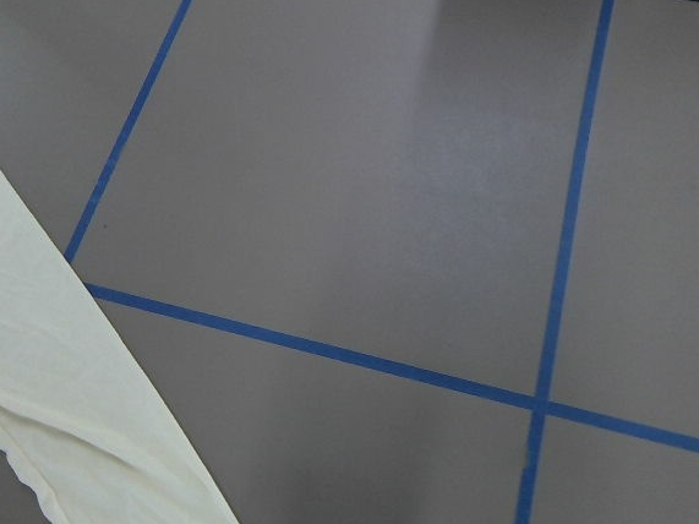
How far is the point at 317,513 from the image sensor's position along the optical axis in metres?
0.400

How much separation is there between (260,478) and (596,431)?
0.245 m

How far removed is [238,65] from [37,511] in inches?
16.20

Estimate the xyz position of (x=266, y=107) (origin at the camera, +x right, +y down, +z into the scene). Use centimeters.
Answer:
(-7.6, -14.2, 52.0)

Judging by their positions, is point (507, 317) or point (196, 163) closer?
point (507, 317)

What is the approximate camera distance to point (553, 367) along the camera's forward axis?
42.3 centimetres

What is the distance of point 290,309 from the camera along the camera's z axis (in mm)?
453

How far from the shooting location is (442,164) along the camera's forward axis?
1.598 ft

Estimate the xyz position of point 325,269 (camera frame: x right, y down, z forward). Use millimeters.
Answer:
(-20, 7, 462)

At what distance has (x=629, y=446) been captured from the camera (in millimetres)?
401

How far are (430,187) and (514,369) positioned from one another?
16.3 centimetres

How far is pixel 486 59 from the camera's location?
52.1 cm

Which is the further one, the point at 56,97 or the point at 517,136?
the point at 56,97

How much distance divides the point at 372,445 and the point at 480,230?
0.190 m

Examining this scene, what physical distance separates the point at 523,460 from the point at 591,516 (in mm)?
56

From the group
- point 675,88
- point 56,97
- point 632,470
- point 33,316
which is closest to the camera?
point 632,470

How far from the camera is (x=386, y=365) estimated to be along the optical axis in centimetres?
43.2

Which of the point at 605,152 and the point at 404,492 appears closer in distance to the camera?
the point at 404,492

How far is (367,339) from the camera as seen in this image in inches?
17.32

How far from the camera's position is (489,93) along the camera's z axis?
508mm

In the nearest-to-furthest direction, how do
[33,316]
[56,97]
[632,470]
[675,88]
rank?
[632,470], [33,316], [675,88], [56,97]

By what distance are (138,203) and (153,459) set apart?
0.709 ft

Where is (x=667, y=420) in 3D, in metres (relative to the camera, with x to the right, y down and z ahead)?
(0.227, 0.113, 0.405)
